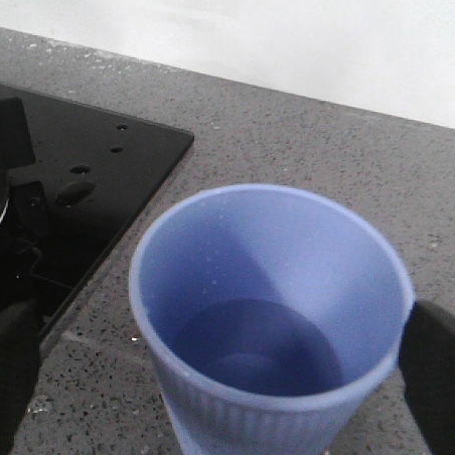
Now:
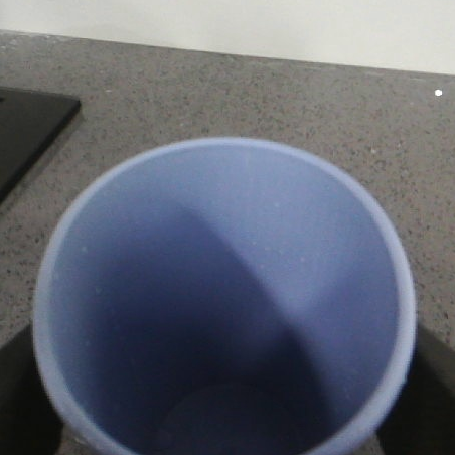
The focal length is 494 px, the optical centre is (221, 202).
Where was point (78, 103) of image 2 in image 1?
[192, 138]
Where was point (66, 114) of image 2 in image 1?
[183, 148]
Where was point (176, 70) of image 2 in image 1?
[278, 114]
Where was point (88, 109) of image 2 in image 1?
[199, 144]
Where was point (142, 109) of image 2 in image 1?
[248, 149]
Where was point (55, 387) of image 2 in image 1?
on the gripper
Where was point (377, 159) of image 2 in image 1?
out of view
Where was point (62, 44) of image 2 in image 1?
[173, 75]
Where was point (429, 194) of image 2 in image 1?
out of view
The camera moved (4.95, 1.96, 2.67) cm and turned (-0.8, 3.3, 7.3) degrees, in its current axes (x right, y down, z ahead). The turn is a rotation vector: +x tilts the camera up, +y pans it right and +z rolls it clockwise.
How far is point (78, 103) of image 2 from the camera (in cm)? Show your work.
Match in image 1: (192, 138)
Lens distortion: small
With the camera's turn undone = (192, 138) rotated by (0.8, -3.3, -7.3) degrees = (155, 137)
Parallax in x = 155 − 78 = 77 px
Pixels from centre = 155 − 221 = -66 px
Depth = (focal length × move right − pixels from centre × move ahead) ÷ parallax = (494 × 4.95 − (-66) × 2.67) ÷ 77 = (2445.3 − (-176.22)) ÷ 77 = 2621.52 ÷ 77 = 34.0 cm
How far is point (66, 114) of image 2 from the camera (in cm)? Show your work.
Match in image 1: (183, 148)
Lens distortion: small
With the camera's turn undone = (183, 148) rotated by (0.8, -3.3, -7.3) degrees = (147, 148)
Parallax in x = 147 − 66 = 81 px
Pixels from centre = 147 − 221 = -74 px
Depth = (focal length × move right − pixels from centre × move ahead) ÷ parallax = (494 × 4.95 − (-74) × 2.67) ÷ 81 = (2445.3 − (-197.58)) ÷ 81 = 2642.88 ÷ 81 = 32.6 cm
